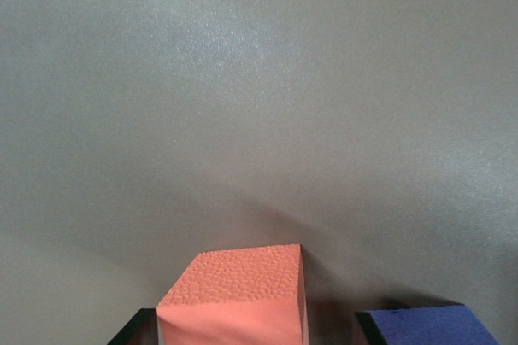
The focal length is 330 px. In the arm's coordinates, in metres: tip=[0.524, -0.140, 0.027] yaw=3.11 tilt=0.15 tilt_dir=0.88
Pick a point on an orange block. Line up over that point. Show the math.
Orange block: at (232, 316)
Going straight down, the gripper lands at: (255, 327)
Offset right in the image ≈ -0.004 m
Offset up in the image ≈ 0.023 m
Image right, in the arm's axes = (cos(yaw), sin(yaw)) = (cos(3.11), sin(3.11)) = (-1.000, 0.032)
Image up, in the arm's axes = (-sin(yaw), cos(yaw)) = (-0.032, -1.000)
Move = offset right × image right + offset up × image up = -0.004 × (-1.000, 0.032) + 0.023 × (-0.032, -1.000) = (0.003, -0.023) m
New position = tip + move = (0.524, -0.140) + (0.003, -0.023) = (0.527, -0.163) m
Length of the move = √(0.003² + (-0.023)²) = 0.023 m
Lined up before the move (within 0.02 m)? 0.023 ≥ 0.02, so no
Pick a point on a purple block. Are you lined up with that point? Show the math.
Purple block: at (447, 336)
Going straight down, the gripper lands at: (255, 327)
Offset right in the image ≈ 0.097 m
Offset up in the image ≈ -0.007 m
Image right, in the arm's axes = (cos(yaw), sin(yaw)) = (cos(3.11), sin(3.11)) = (-1.000, 0.032)
Image up, in the arm's axes = (-sin(yaw), cos(yaw)) = (-0.032, -1.000)
Move = offset right × image right + offset up × image up = 0.097 × (-1.000, 0.032) + (-0.007) × (-0.032, -1.000) = (-0.097, 0.010) m
New position = tip + move = (0.524, -0.140) + (-0.097, 0.010) = (0.427, -0.130) m
Length of the move = √((-0.097)² + 0.010²) = 0.098 m
Lined up (within 0.02 m)? 0.098 ≥ 0.02, so no
